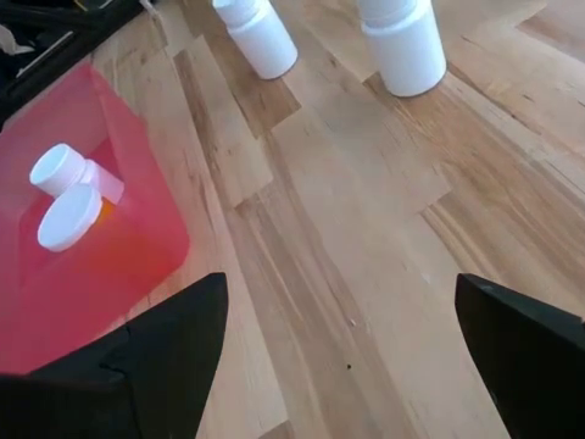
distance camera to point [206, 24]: 47 centimeters
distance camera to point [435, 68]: 24 centimeters
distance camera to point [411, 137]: 23 centimeters
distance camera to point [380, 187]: 22 centimeters
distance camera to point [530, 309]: 8 centimeters
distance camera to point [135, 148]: 32 centimeters
